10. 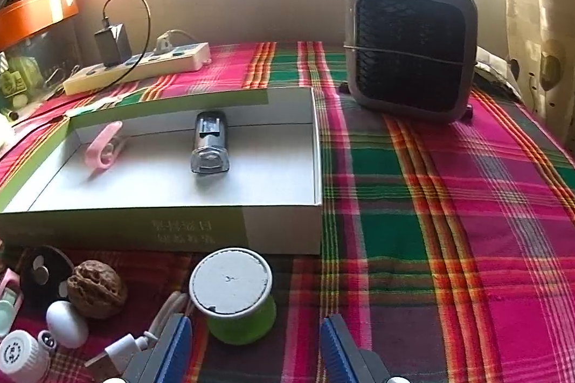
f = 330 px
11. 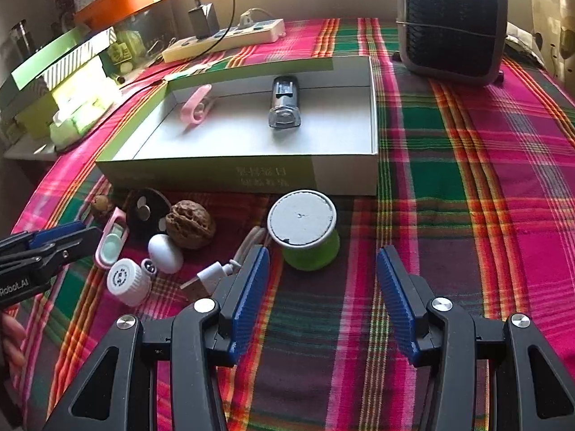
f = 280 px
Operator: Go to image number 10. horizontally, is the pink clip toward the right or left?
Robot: left
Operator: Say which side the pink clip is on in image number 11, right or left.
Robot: left
